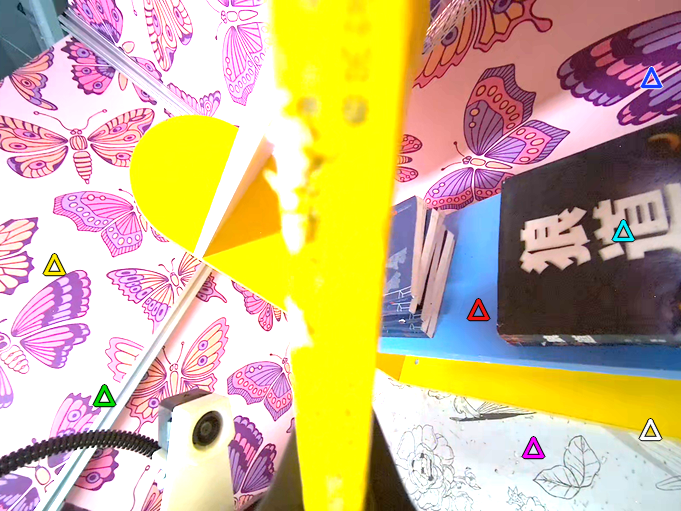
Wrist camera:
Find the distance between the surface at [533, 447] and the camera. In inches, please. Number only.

12.9

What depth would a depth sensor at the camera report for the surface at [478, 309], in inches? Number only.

11.8

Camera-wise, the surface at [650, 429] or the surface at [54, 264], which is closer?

surface at [650, 429]

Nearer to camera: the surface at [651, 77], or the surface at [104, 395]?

surface at [651, 77]

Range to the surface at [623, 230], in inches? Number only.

7.8

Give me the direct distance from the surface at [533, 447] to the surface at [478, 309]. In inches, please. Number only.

6.5

